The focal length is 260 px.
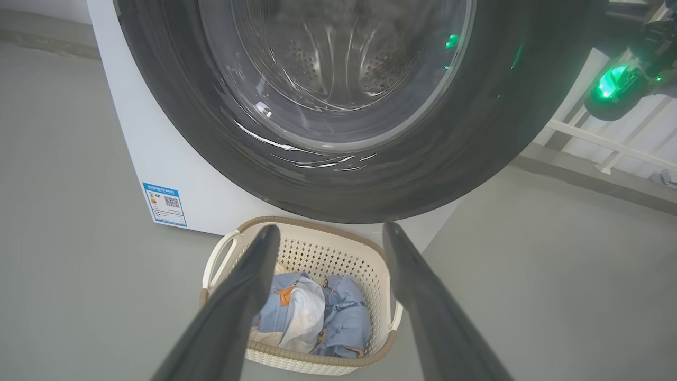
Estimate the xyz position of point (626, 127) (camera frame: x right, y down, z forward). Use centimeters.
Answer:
(137.9, -28.1, 118.3)

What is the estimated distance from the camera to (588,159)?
1375mm

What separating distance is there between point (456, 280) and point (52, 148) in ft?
3.616

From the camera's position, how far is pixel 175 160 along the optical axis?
0.435m

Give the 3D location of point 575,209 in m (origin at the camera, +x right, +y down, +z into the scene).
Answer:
(0.993, 0.098, 1.066)

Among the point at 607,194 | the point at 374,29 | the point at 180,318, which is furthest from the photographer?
the point at 607,194

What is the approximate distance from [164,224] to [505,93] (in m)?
0.638

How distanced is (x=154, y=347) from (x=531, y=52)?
0.641 m

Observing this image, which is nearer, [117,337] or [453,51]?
[453,51]

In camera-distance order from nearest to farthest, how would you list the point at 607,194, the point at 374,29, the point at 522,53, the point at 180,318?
the point at 522,53 < the point at 374,29 < the point at 180,318 < the point at 607,194

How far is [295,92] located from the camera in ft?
1.294

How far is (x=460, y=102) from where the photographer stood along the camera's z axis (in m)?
0.317

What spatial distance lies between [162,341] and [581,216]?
141.6 centimetres

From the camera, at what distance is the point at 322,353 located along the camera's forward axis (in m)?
0.383

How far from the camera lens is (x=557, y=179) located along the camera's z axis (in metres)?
1.254

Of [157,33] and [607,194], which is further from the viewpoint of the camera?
[607,194]

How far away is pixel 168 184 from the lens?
472 mm

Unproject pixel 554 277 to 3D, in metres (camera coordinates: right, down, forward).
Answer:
(0.616, 0.260, 0.728)

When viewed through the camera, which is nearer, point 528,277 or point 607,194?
point 528,277

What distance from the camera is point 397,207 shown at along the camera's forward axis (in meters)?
0.398

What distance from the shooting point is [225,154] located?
15.31 inches

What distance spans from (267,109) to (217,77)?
78 mm

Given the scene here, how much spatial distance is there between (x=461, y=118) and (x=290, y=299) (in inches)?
13.73
